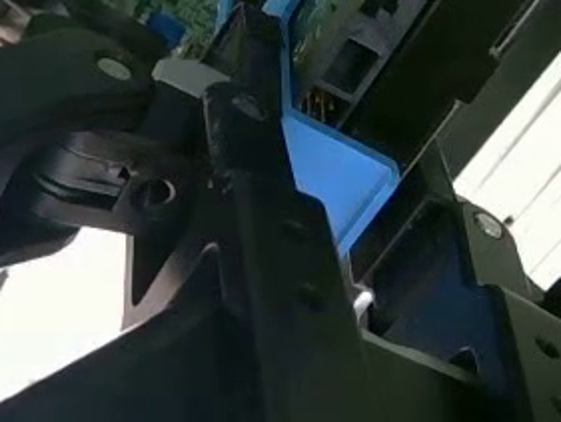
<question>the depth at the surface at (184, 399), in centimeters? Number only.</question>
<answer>8</answer>
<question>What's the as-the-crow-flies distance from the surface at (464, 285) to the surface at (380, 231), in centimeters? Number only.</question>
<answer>3</answer>
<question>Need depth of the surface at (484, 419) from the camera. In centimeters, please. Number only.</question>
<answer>9</answer>
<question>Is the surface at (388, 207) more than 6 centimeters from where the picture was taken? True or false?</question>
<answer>True.</answer>
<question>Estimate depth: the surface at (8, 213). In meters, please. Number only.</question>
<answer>0.11</answer>
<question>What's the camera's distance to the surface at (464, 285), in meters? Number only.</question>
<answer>0.12</answer>
